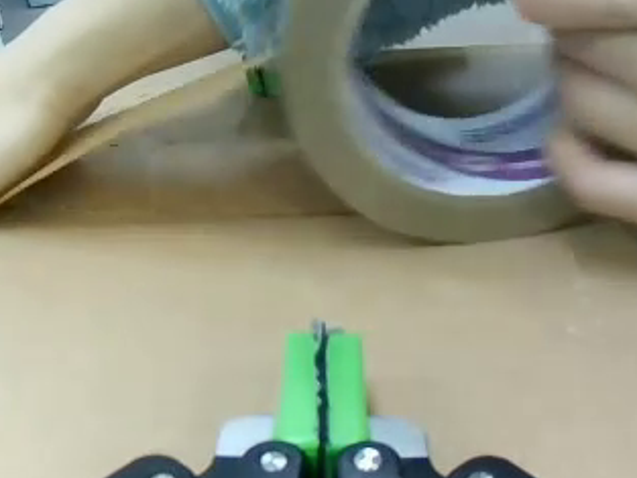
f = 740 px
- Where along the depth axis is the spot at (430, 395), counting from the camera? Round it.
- 6 in
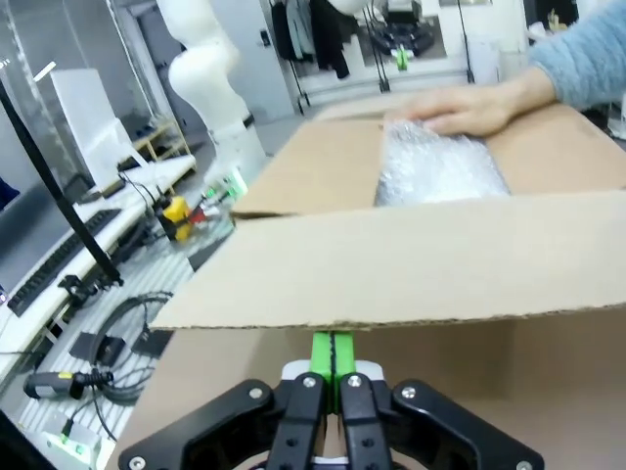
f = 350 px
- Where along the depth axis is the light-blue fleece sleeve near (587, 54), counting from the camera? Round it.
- 11 in
